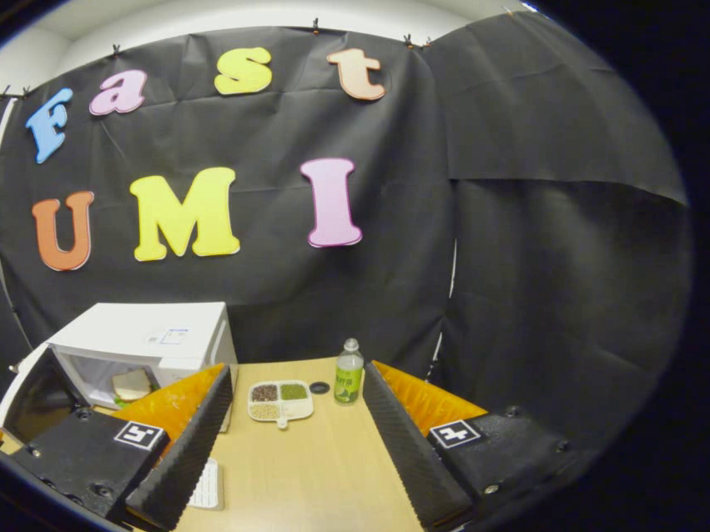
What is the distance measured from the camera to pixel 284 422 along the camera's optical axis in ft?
1.54

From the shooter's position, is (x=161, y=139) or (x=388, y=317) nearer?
(x=161, y=139)

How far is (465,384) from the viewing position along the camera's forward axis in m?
0.85

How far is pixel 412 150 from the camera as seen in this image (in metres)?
0.86

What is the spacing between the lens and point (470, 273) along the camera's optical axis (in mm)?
887

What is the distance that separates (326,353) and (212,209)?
0.65 meters

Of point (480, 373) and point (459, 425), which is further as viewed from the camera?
point (480, 373)

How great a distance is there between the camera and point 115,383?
1.266ft

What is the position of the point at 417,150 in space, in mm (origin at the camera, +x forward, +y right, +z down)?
(859, 245, -455)

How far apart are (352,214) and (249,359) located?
629 mm

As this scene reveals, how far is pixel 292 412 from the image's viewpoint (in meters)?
0.51

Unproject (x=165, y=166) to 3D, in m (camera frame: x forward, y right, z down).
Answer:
(0.612, -0.556, -0.357)

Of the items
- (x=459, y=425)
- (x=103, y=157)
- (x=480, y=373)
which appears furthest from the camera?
(x=480, y=373)

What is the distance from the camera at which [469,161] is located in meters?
0.81

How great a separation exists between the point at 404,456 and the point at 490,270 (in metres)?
0.84

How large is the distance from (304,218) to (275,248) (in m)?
0.13

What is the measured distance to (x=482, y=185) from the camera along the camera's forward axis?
0.79 m

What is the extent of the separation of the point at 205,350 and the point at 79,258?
25.65 inches

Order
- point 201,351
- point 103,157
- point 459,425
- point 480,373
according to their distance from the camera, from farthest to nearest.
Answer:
point 480,373
point 103,157
point 201,351
point 459,425

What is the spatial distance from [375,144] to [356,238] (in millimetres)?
358

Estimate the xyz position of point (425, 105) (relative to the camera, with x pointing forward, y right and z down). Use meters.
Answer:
(0.841, 0.321, -0.687)

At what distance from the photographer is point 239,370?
64.2cm

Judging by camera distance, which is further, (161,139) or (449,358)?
(449,358)
